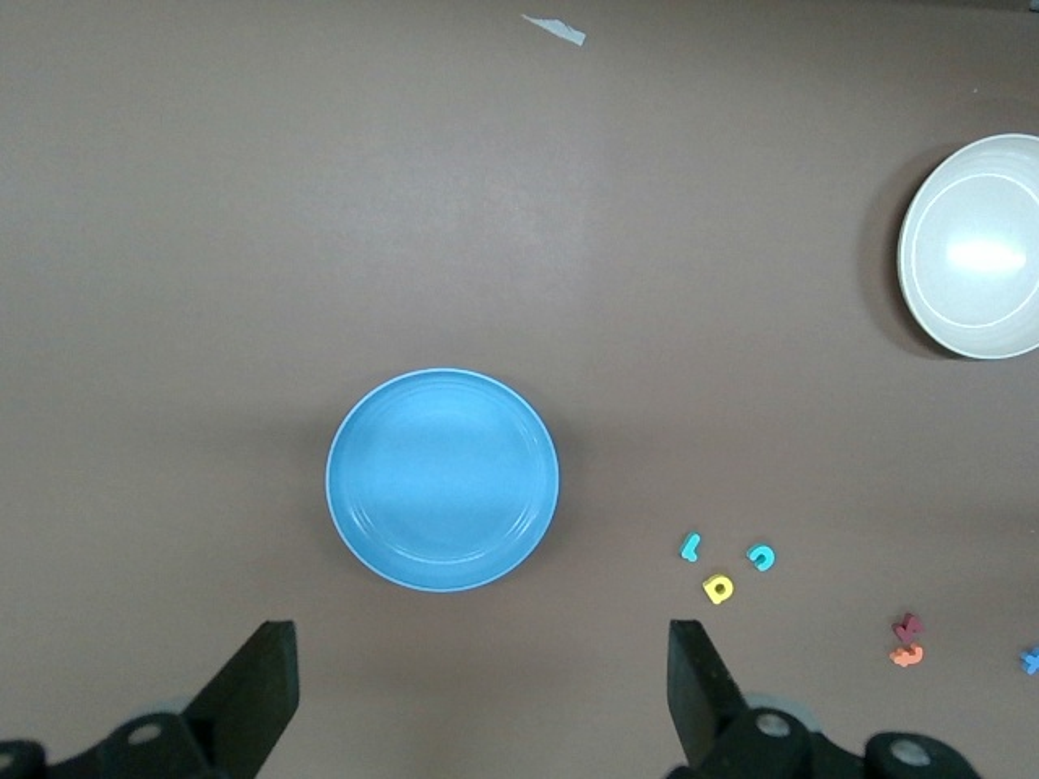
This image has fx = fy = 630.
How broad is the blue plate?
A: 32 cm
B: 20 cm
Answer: B
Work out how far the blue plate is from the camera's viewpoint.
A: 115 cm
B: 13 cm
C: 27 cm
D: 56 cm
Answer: D
